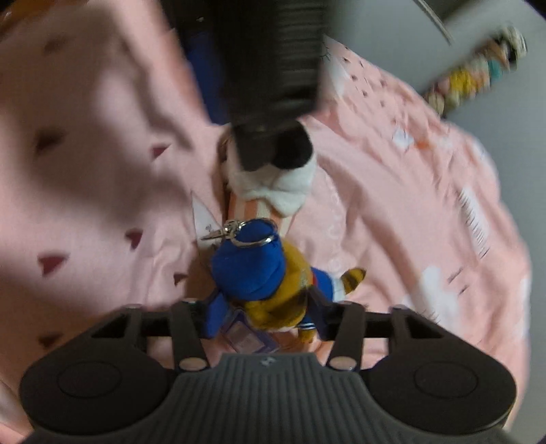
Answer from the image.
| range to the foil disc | No foil disc in view. |
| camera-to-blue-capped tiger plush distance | 12.2 cm. |
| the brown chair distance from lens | Not visible. |
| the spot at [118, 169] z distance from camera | 10.8 cm. |
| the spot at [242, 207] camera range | 18.4 cm. |
